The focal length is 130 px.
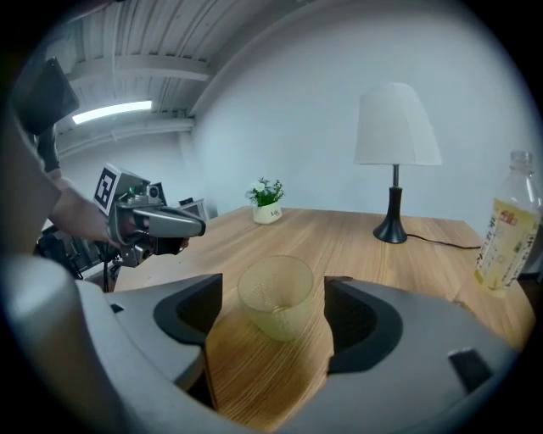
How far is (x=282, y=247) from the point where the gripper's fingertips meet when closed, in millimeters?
217

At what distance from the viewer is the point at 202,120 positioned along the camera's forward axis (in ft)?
5.424

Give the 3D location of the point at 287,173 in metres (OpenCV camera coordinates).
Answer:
(0.144, -0.354, 1.111)

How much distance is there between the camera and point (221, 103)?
1.277 metres

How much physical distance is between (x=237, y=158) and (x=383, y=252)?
1582mm

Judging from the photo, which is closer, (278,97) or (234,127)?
(278,97)

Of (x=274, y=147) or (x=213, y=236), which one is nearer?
(x=213, y=236)

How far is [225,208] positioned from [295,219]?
1.806m

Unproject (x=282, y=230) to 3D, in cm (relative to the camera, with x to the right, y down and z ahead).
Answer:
(3.6, 5.6, 41.4)

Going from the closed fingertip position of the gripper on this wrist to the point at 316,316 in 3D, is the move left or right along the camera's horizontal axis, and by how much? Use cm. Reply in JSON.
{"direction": "right", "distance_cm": 6.5}

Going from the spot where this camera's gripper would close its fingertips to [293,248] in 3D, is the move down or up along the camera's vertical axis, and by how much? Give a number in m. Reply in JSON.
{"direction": "down", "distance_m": 0.033}

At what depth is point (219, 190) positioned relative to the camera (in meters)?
1.986

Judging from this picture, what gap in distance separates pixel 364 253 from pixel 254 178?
130.8 cm

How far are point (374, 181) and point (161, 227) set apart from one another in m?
1.011

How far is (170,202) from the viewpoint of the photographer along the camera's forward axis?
2.309 metres

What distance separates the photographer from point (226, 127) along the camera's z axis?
4.490 ft

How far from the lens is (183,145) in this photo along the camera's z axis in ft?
6.883

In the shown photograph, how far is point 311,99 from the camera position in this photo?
0.718 meters

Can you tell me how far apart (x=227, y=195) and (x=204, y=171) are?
2.517 ft

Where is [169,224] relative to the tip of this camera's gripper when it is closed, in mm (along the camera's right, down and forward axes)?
(-118, -39, 27)

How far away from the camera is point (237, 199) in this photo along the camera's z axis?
5.680ft

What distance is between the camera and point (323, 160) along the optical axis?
34.17 inches

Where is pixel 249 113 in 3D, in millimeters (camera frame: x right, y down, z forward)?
(-213, -1006, 1093)

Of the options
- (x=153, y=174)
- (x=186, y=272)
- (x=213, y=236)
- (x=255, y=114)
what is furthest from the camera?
(x=153, y=174)

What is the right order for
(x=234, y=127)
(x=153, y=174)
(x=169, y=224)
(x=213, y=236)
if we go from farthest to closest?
(x=153, y=174), (x=234, y=127), (x=213, y=236), (x=169, y=224)

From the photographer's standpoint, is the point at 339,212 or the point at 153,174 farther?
the point at 153,174

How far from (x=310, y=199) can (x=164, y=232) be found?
41.41 inches
